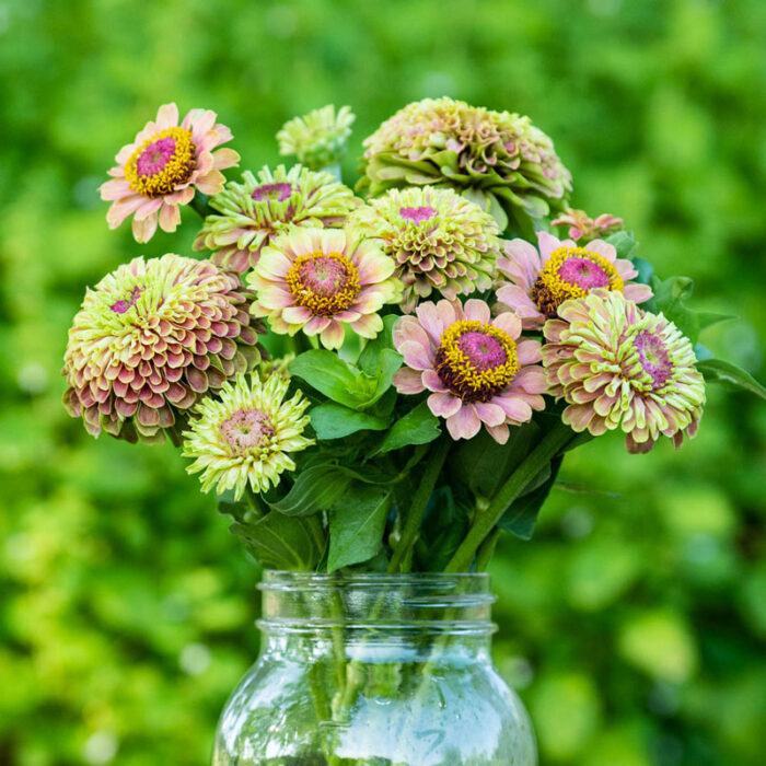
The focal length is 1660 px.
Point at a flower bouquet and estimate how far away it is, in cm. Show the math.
Pixel: (381, 398)
Edge pixels: (348, 108), (397, 759)
Apparent size = √((397 - 348)² + (759 - 108)²) = 653 px
True size ≈ 19.5 cm
Depth = focal length · true size / apparent size = 1660 · 19.5 / 653 = 49.6 cm
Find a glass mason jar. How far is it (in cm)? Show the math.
Pixel: (374, 676)
Edge pixels: (243, 679), (499, 676)
Apparent size = √((499 - 243)² + (679 - 676)²) = 256 px
True size ≈ 7.9 cm
Depth = focal length · true size / apparent size = 1660 · 7.9 / 256 = 51.2 cm
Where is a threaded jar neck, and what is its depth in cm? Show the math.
Pixel: (376, 604)
Edge pixels: (263, 602), (490, 606)
Apparent size = √((490 - 263)² + (606 - 602)²) = 227 px
True size ≈ 7.0 cm
Depth = focal length · true size / apparent size = 1660 · 7.0 / 227 = 51.2 cm
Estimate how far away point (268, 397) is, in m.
0.470
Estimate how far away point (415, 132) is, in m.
0.521
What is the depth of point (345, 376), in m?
0.484
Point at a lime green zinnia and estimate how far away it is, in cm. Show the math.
Pixel: (270, 211)
Edge pixels: (194, 242), (343, 185)
Apparent size = √((343 - 194)² + (242 - 185)²) = 160 px
True size ≈ 4.9 cm
Depth = focal length · true size / apparent size = 1660 · 4.9 / 160 = 50.8 cm
